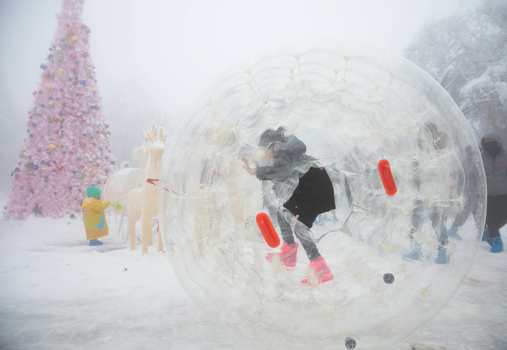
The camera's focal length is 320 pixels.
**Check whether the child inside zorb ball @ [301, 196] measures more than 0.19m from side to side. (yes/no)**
yes

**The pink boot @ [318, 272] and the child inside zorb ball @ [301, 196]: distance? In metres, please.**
0.62m

